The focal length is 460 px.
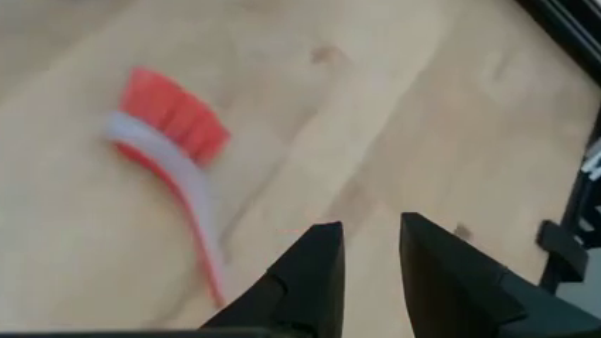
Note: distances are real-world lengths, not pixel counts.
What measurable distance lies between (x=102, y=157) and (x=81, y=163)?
0.012 meters

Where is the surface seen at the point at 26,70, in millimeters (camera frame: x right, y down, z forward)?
(-159, -58, 270)

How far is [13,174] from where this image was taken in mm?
255

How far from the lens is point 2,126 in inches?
10.17

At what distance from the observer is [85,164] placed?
0.886ft

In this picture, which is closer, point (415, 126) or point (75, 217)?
point (75, 217)

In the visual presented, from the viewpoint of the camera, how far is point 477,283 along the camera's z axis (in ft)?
0.225

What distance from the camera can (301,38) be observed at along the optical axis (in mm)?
350

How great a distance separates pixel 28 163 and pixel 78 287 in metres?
0.074

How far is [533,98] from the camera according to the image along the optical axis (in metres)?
0.438

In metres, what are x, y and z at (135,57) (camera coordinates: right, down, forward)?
(-0.106, -0.072, 0.297)

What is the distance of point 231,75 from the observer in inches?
12.58

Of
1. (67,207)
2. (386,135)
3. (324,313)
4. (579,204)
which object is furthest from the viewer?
(579,204)

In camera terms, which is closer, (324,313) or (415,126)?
(324,313)

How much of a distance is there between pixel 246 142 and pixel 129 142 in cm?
7.5

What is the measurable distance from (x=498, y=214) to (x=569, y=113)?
161 mm

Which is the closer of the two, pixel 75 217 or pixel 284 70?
pixel 75 217

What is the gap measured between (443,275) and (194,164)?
23.5 cm

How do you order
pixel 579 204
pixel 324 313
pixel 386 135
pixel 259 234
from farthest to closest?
pixel 579 204 → pixel 386 135 → pixel 259 234 → pixel 324 313

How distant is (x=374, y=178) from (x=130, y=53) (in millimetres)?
189

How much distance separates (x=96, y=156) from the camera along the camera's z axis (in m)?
0.273

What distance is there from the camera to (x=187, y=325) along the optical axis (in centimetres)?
26.9

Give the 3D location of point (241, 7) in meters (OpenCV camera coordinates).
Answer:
(-0.044, -0.119, 0.336)
